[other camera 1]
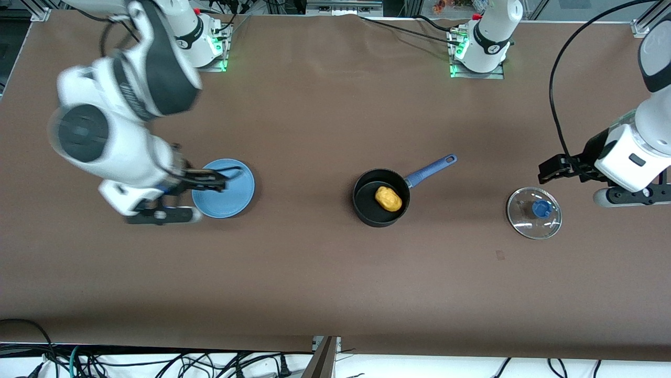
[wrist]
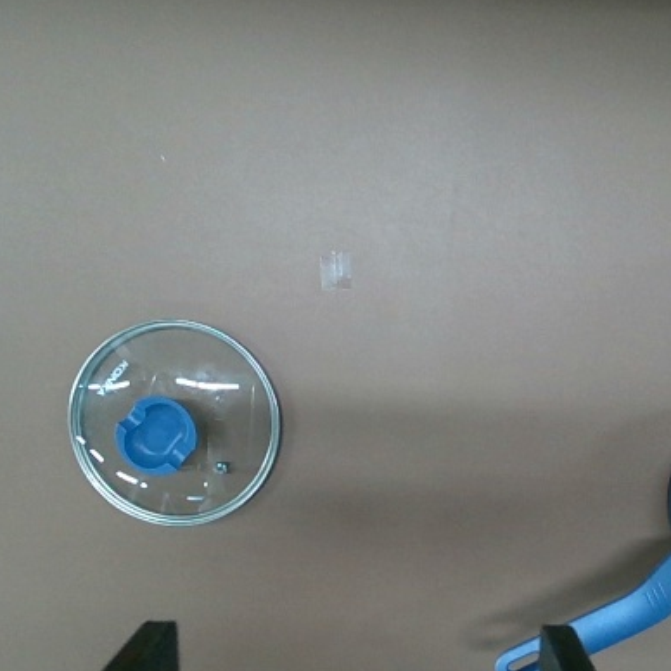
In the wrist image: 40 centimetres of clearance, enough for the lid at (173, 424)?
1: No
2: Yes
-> 2
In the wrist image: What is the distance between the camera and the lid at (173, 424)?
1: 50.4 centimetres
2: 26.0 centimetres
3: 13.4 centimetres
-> 1
